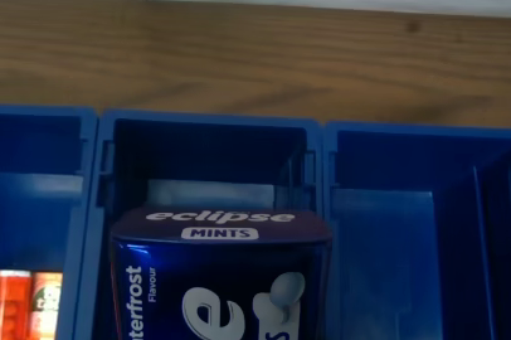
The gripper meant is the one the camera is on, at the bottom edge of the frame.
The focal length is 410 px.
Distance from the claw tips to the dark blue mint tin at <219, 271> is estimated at 39 mm.
